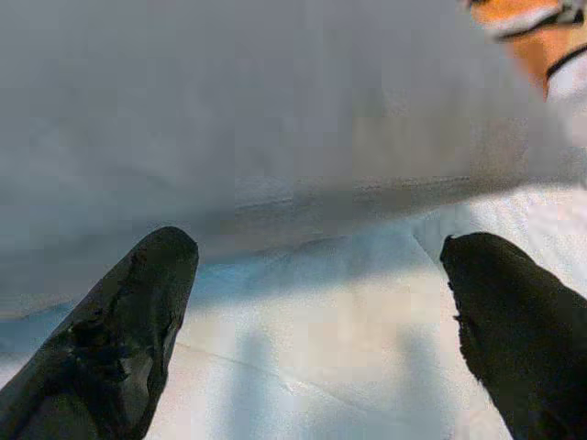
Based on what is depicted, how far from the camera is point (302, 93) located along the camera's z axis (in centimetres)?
12.3

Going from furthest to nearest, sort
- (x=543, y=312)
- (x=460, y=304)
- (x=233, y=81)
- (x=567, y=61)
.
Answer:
(x=567, y=61), (x=233, y=81), (x=460, y=304), (x=543, y=312)

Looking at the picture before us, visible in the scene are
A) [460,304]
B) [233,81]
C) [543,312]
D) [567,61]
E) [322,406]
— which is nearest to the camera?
[543,312]

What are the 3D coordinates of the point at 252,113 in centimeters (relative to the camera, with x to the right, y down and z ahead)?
(-1.3, -3.5, 12.4)

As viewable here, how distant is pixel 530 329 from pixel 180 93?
4.55 inches

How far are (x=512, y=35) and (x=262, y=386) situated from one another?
0.286m

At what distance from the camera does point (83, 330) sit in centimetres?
6.0

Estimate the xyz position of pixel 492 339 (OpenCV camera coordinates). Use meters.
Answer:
(0.042, 0.025, 0.078)

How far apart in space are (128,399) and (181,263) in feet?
0.106

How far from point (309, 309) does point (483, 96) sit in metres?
0.134

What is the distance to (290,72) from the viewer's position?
12.2 centimetres

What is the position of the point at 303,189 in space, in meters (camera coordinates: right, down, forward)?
(0.004, -0.010, 0.130)

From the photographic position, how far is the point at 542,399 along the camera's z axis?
6.4 centimetres

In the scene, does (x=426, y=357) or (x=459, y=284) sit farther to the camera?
(x=426, y=357)

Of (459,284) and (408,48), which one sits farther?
(408,48)

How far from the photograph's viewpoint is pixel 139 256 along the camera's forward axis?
7.9 centimetres

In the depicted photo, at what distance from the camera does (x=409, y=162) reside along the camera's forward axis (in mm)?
127

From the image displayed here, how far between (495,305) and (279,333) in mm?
139

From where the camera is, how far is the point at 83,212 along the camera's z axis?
12.7cm

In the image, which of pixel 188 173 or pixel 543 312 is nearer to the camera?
pixel 543 312

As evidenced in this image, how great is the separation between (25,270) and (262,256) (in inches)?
4.61

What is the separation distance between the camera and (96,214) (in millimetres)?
128

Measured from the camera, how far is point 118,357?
2.44 inches
